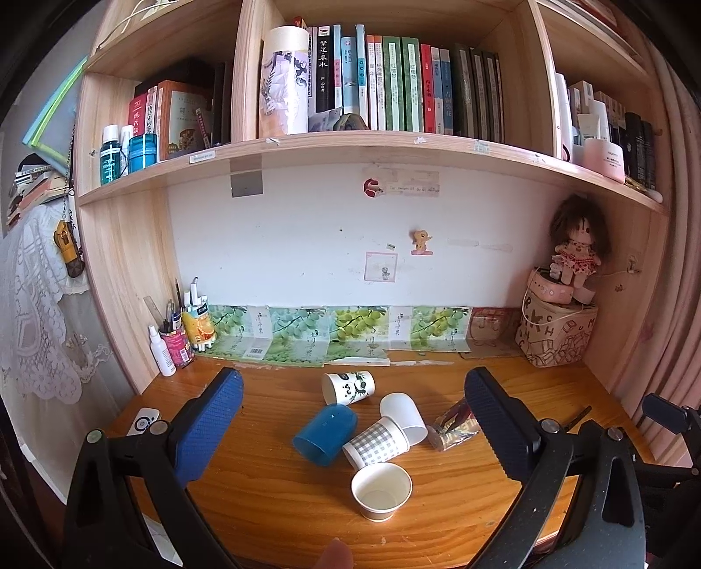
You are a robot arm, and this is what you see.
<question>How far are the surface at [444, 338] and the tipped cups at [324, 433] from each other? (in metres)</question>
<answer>0.436</answer>
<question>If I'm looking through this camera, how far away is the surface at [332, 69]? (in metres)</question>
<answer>0.315</answer>
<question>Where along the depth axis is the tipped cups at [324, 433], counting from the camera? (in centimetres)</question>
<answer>36.7</answer>
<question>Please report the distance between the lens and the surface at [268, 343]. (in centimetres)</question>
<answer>68.9</answer>
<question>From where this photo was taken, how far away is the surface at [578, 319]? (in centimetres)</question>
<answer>47.2</answer>
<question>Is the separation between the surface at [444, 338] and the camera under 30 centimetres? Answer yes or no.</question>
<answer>No.</answer>
